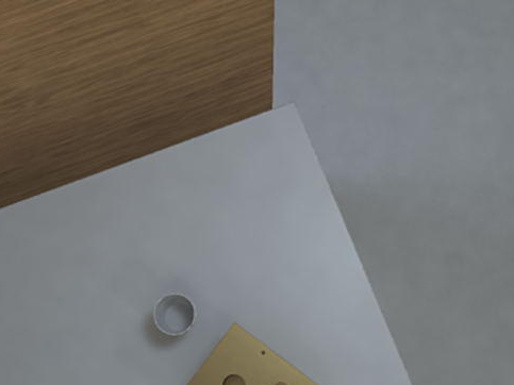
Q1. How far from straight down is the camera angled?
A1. 16 degrees

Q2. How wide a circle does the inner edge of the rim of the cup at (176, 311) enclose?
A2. 5.5 centimeters

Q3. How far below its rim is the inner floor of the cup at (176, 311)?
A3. 4.5 centimeters

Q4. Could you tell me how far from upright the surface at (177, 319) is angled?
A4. 90 degrees

